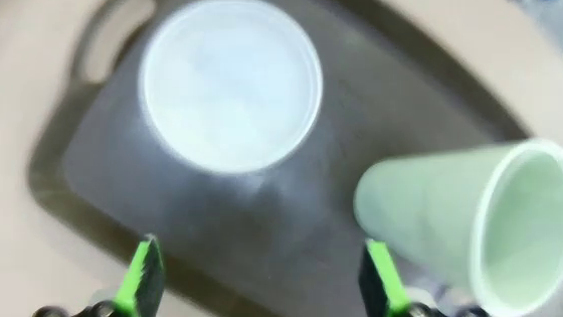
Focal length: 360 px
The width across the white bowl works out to 117 mm.
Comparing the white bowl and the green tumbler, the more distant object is the white bowl.
